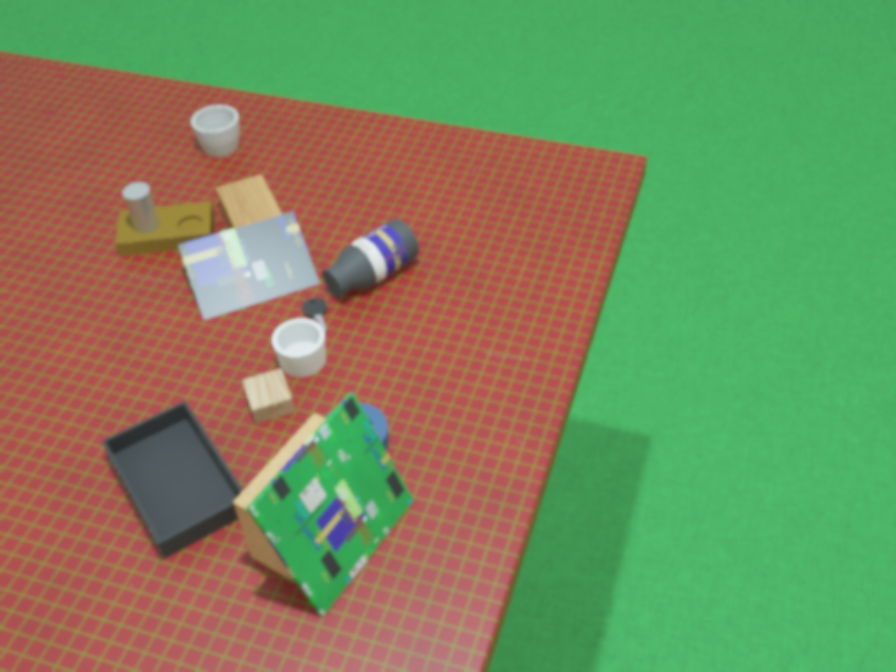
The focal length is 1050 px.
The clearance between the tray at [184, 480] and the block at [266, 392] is 0.044 m.
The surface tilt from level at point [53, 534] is 0 deg.
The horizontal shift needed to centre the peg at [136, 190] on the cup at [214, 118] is 0.167 m.
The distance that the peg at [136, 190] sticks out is 0.046 m.
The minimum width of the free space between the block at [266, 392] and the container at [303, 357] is 0.009 m.
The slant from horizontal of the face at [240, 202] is 0 deg.
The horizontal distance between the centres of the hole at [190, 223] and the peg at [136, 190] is 0.046 m.
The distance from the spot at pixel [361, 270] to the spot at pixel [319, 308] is 0.057 m.
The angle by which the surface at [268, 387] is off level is 0 deg.
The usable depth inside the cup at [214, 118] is 0.036 m.
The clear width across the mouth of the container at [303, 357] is 0.040 m.
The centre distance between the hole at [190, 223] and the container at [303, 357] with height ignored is 0.225 m.
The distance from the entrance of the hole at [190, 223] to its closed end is 0.005 m.
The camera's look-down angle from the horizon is 47 deg.
